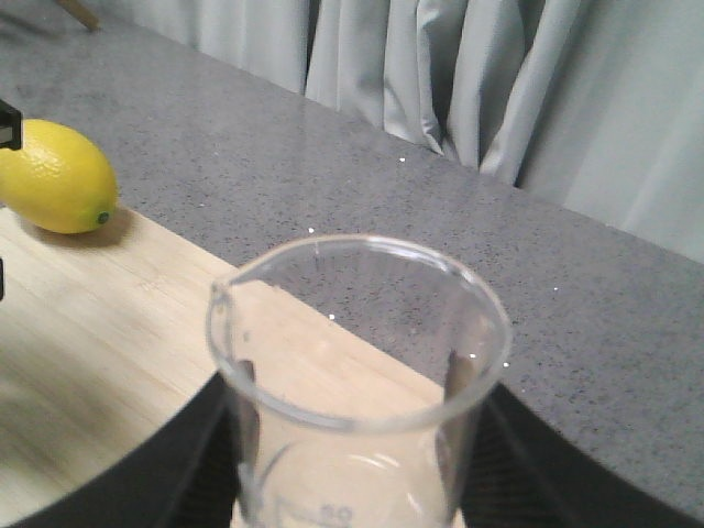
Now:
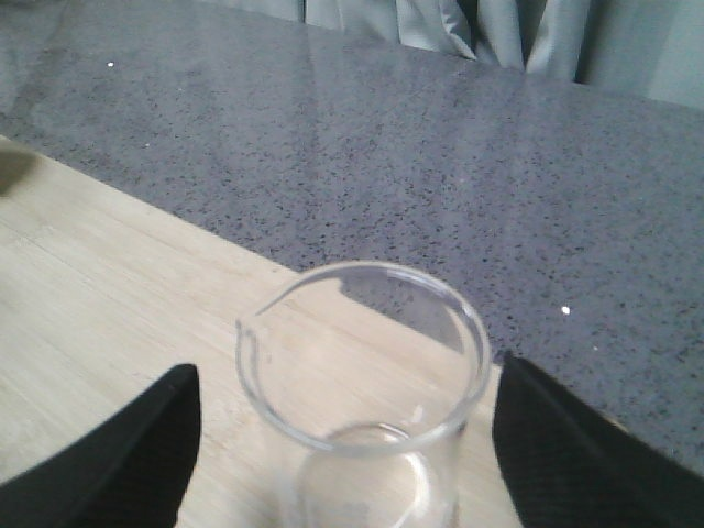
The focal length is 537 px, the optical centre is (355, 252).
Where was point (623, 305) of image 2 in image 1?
[540, 364]
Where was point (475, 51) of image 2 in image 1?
[442, 146]
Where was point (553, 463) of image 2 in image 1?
on the gripper
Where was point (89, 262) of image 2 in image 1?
[197, 305]
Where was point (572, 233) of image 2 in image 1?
[511, 311]
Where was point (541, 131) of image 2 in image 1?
[491, 226]
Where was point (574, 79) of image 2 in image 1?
[514, 184]
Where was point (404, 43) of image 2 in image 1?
[387, 131]
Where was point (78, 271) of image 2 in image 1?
[192, 311]
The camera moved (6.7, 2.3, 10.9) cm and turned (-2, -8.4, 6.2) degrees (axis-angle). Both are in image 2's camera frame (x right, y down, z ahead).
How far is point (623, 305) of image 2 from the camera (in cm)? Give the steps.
In image 1: (540, 364)
Lens distortion: small
With the camera's turn undone = (540, 364) rotated by (2, 8.4, -6.2) degrees = (643, 325)
Shift in x = 643 − 623 = 20 px
Pixels from centre = 643 − 355 = 288 px
Depth = (focal length × move right − pixels from centre × move ahead) ÷ shift = (537 × 6.7 − 288 × 10.9) ÷ 20 = (3597.9 − 3139.2) ÷ 20 = 458.7 ÷ 20 = 22.9 cm
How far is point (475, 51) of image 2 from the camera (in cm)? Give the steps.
In image 1: (442, 146)
Lens distortion: small
With the camera's turn undone = (442, 146) rotated by (2, 8.4, -6.2) degrees = (513, 109)
Shift in y = 109 − 51 = 58 px
Pixels from centre = 109 − 252 = -143 px
Depth = (focal length × move down − pixels from centre × move ahead) ÷ shift = (537 × 2.3 − (-143) × 10.9) ÷ 58 = (1235.1 − (-1558.7)) ÷ 58 = 2793.8 ÷ 58 = 48.2 cm
